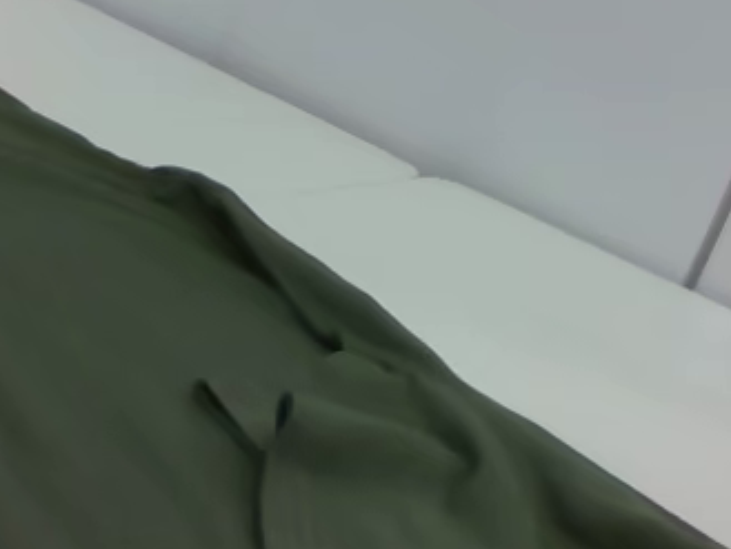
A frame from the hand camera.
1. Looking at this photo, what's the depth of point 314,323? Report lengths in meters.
0.565 meters
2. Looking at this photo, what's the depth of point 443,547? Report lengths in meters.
0.439 meters
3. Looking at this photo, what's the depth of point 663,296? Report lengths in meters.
0.836 meters
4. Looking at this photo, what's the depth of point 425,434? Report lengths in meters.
0.493 meters
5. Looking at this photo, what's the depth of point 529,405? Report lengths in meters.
0.589 meters
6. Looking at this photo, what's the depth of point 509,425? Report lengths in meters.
0.515 meters
